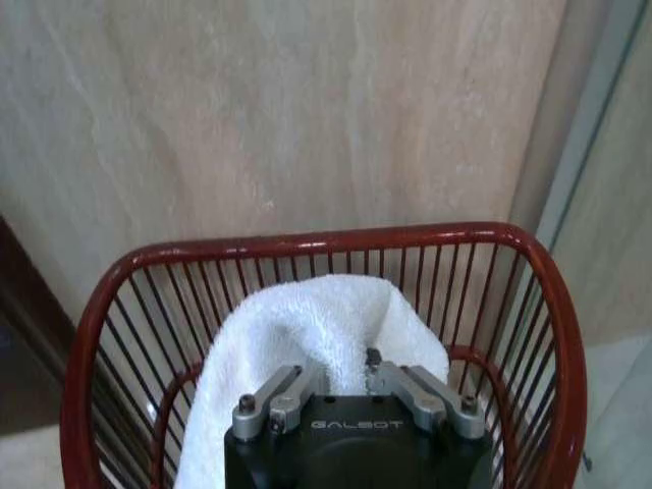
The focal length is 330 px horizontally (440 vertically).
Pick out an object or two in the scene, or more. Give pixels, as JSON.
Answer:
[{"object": "white towel", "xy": [306, 326]}]

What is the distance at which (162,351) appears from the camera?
1.219 feet

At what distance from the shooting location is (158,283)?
13.19 inches

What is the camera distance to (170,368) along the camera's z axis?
0.39 metres
